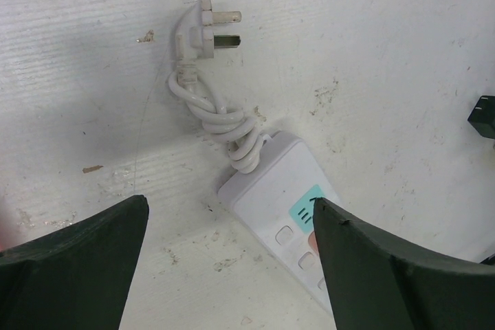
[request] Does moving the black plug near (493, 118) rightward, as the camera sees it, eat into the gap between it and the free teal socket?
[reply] no
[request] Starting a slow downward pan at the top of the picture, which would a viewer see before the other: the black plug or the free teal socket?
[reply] the black plug
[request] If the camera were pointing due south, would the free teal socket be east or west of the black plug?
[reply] east
